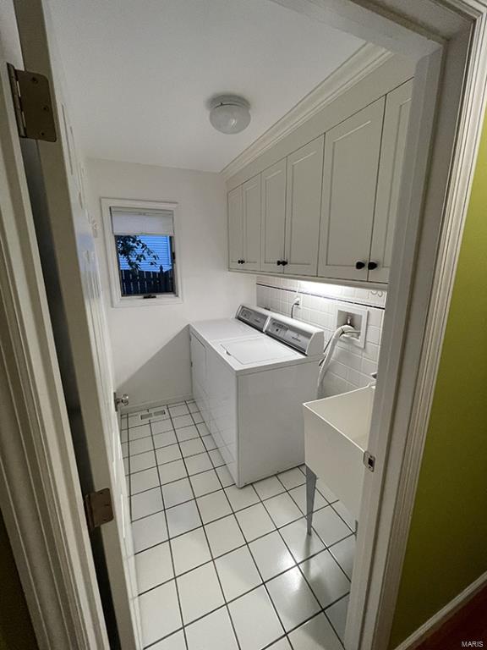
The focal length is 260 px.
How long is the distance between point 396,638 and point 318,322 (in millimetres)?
1686

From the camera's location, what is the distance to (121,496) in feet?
2.96

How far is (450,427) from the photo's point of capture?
2.84 ft

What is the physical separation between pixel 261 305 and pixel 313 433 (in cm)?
185

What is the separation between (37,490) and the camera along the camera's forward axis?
0.42 m

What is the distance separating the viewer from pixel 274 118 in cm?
159

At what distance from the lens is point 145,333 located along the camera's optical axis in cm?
272

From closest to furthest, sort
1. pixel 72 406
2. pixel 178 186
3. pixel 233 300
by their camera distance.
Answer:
1. pixel 72 406
2. pixel 178 186
3. pixel 233 300

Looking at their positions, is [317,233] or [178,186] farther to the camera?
[178,186]

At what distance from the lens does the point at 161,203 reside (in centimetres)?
247

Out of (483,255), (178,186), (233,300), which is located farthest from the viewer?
(233,300)

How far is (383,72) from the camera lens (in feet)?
3.50

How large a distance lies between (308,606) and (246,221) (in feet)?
8.15

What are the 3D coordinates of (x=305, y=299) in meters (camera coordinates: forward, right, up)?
(2.27, 0.54, 0.22)

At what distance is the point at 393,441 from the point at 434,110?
34.6 inches

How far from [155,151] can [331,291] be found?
1.76m

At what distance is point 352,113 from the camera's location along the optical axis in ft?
4.00

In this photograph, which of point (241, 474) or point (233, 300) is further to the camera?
point (233, 300)

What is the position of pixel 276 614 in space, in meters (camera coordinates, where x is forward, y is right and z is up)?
(1.23, 0.15, -1.36)

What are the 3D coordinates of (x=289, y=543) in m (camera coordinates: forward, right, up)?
(1.53, 0.27, -1.27)

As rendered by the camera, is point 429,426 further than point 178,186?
No

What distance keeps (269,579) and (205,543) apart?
403 mm

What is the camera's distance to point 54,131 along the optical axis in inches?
17.1
